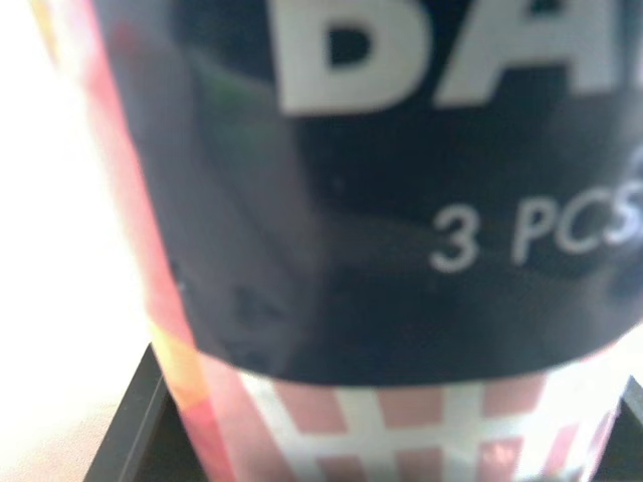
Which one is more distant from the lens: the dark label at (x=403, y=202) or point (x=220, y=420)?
Point (x=220, y=420) is the farther one.

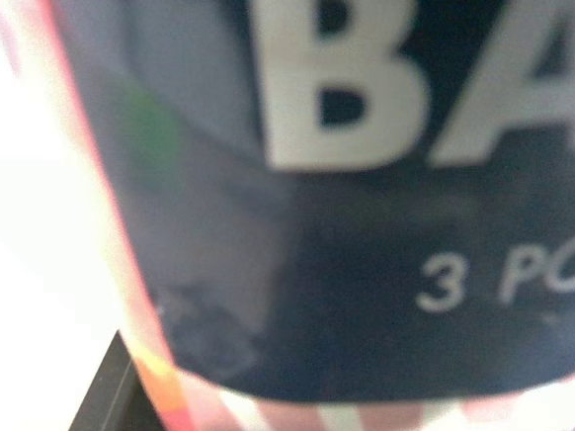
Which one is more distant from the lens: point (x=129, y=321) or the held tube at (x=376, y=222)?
Point (x=129, y=321) is the farther one.

